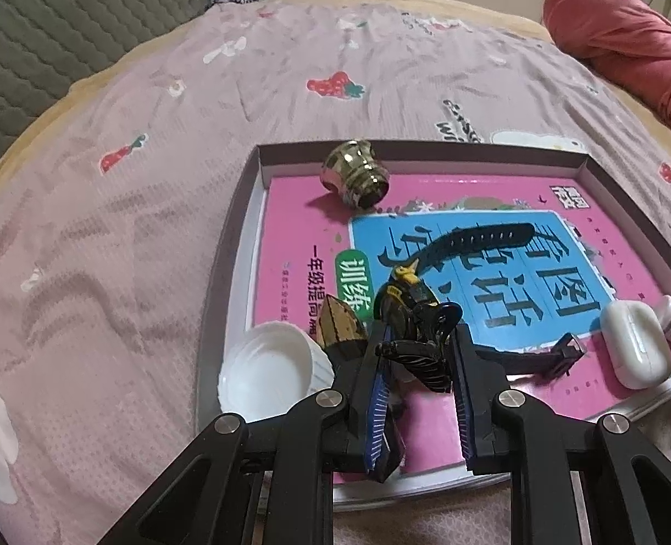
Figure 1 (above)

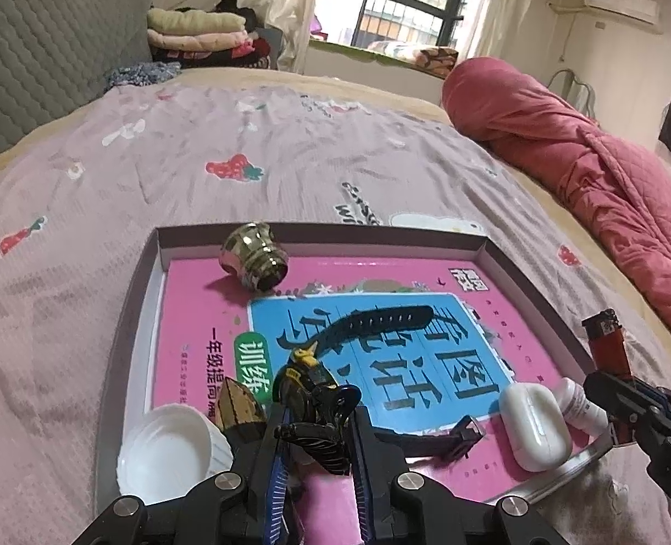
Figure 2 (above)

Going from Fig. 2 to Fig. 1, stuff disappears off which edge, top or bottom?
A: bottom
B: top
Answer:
B
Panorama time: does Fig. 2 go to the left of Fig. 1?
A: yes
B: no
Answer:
B
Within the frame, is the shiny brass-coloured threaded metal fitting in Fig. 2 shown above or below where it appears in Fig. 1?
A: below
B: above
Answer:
A
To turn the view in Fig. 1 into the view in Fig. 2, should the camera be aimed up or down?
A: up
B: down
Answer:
A
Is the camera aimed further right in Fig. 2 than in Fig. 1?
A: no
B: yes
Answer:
B
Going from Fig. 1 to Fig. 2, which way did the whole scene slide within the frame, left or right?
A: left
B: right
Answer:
A
